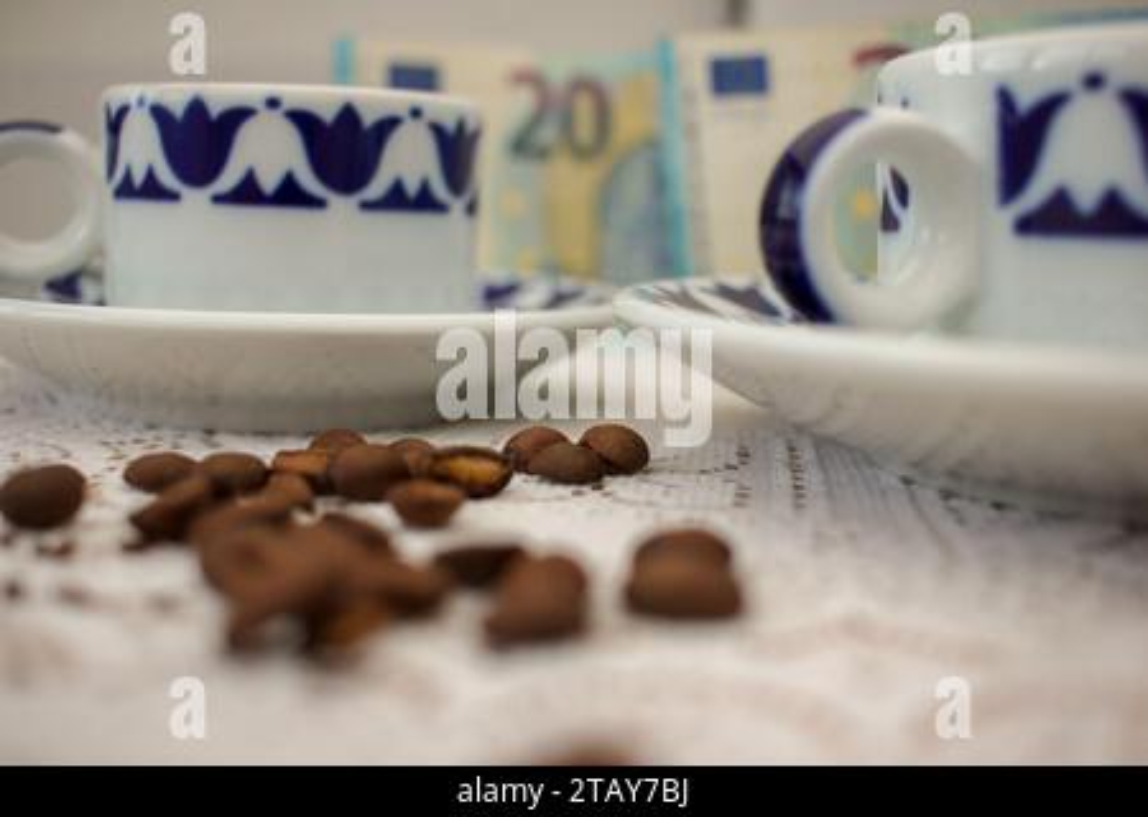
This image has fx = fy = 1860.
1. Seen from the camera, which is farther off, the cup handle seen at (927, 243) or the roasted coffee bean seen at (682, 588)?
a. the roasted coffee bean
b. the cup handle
b.
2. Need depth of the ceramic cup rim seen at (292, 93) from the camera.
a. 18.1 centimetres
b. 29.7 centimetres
b.
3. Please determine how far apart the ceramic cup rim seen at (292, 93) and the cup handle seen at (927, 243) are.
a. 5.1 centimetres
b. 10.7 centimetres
b.
